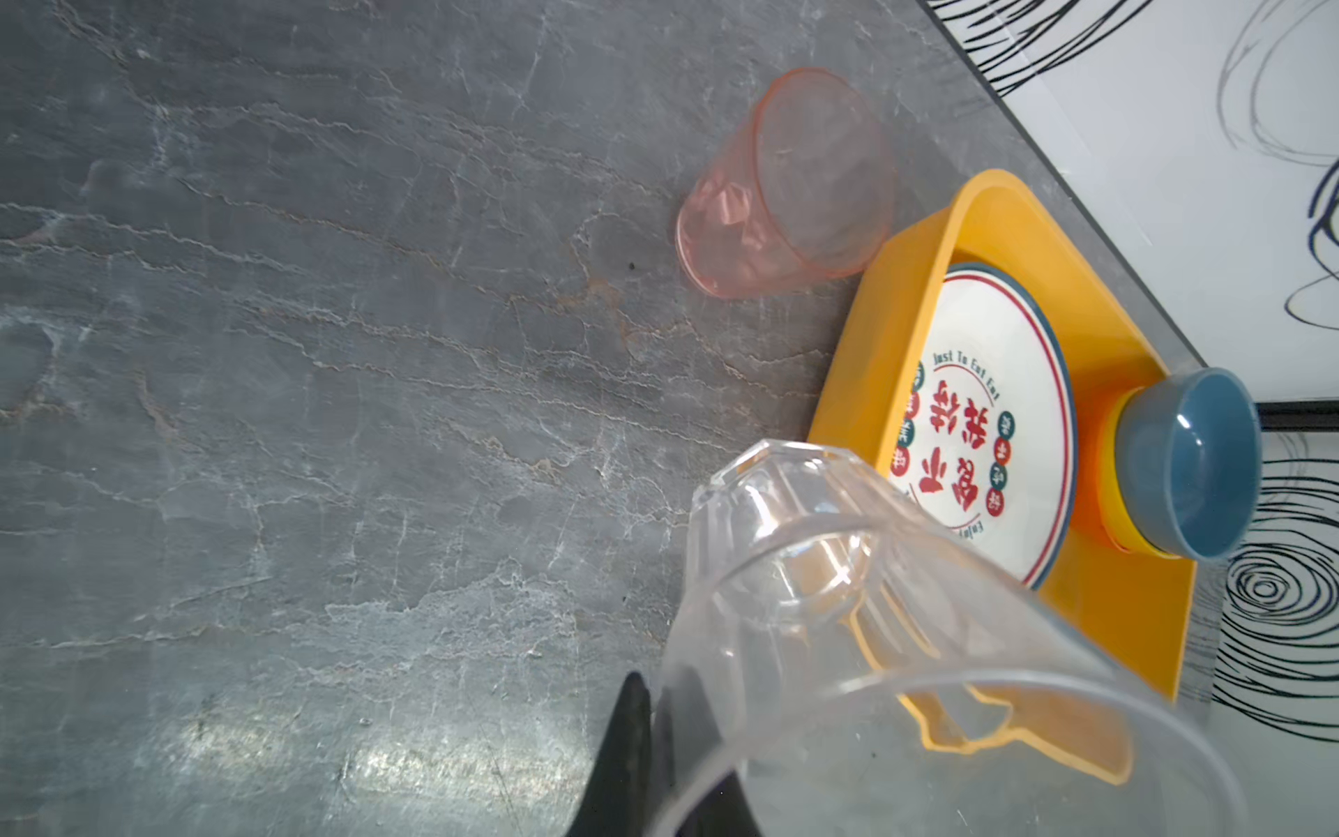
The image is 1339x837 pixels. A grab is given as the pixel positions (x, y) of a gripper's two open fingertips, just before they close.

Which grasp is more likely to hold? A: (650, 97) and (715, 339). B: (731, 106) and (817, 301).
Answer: B

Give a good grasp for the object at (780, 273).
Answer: [[728, 103], [819, 304]]

